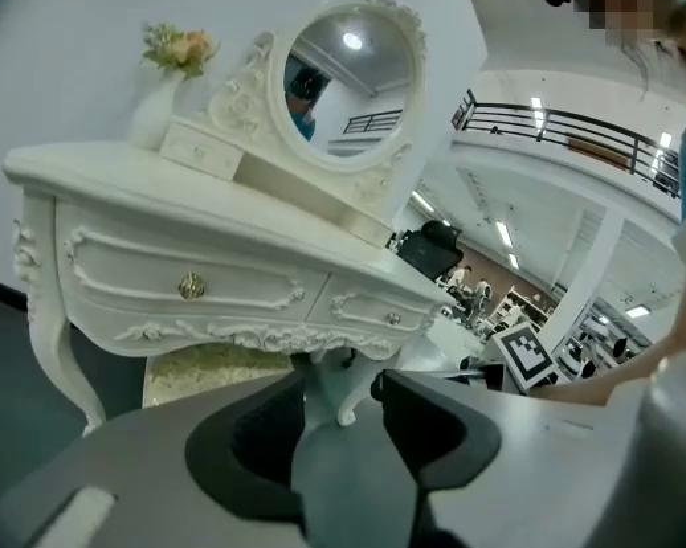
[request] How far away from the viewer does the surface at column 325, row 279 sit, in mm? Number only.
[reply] 337
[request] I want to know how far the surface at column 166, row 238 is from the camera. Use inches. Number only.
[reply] 6.7
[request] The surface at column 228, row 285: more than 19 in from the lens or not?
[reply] nope
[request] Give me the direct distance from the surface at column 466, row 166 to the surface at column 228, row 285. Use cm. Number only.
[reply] 358.0
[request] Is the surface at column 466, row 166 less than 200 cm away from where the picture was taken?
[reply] nope
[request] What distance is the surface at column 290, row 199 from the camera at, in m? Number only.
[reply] 0.541
